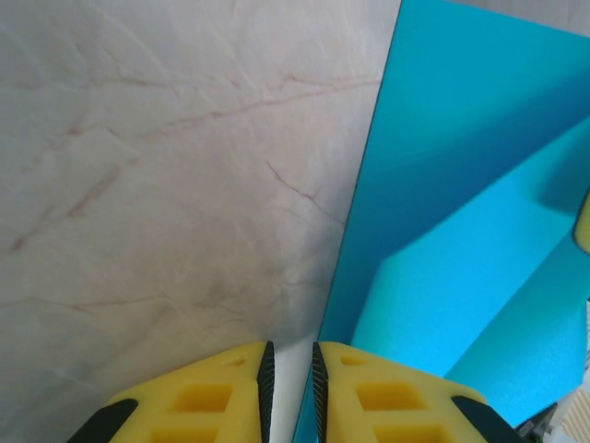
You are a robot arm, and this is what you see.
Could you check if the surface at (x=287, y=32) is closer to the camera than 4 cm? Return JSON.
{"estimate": false}
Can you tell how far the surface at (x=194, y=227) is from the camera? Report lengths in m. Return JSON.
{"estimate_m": 0.069}
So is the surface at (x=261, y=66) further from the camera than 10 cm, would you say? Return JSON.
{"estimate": false}
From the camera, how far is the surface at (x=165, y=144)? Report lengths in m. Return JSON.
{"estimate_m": 0.060}
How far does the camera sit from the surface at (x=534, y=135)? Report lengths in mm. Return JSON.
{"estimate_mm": 96}
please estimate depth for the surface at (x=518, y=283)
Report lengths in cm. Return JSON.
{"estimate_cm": 10.6}
